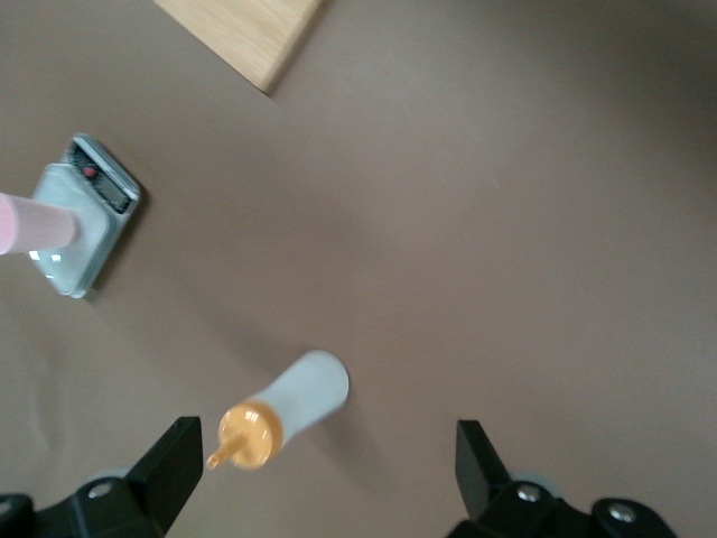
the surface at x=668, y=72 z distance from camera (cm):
36.9
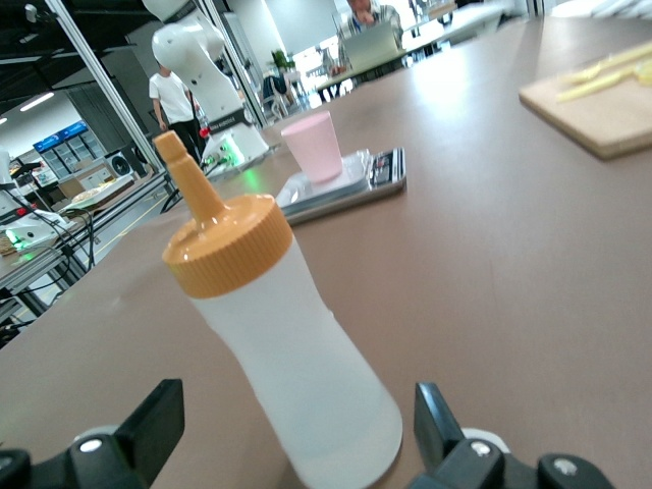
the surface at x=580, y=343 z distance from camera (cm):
22.9
